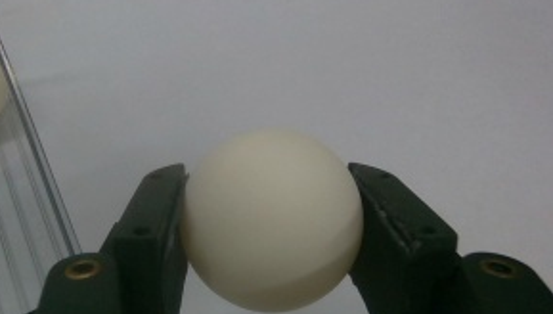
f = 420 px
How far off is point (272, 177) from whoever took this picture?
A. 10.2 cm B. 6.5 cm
B
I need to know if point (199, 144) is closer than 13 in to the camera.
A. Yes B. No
A
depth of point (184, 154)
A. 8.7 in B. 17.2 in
A
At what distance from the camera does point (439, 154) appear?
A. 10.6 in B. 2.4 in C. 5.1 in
A
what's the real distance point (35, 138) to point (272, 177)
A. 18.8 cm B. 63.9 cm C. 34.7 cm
A
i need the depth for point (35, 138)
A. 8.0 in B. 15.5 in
A
